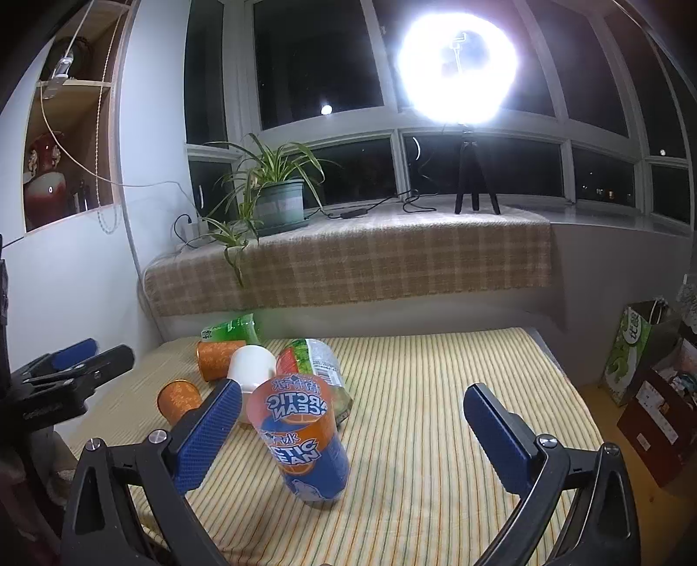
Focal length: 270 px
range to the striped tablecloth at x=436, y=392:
33.3 cm.
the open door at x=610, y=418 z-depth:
Not visible.
